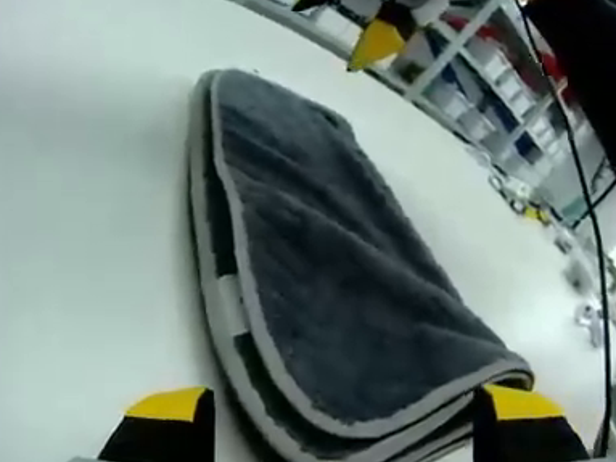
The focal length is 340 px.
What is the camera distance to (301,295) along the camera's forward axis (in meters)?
0.147

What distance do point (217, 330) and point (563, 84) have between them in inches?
158.98

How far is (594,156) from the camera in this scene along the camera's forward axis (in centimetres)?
381.6

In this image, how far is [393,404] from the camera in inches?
4.81

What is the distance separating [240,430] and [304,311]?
0.058 metres

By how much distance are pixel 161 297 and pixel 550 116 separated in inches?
194.13

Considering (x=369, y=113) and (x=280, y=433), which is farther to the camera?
(x=369, y=113)

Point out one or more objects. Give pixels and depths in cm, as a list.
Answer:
- dark grey folded towel [320, 276]: 16.1 cm

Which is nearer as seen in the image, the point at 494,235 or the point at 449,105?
the point at 494,235

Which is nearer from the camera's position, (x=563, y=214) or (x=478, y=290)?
(x=478, y=290)

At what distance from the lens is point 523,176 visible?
3949 millimetres

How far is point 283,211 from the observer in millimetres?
168

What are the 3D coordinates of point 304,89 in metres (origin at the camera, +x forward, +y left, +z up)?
(0.494, 0.008, 0.216)

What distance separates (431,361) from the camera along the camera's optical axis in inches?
5.63

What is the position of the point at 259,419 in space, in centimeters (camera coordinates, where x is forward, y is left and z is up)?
(10.3, 1.8, -6.3)

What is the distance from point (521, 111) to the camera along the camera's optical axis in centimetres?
294.5

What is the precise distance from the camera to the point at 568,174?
13.558ft

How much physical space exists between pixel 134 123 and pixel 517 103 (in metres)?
3.663
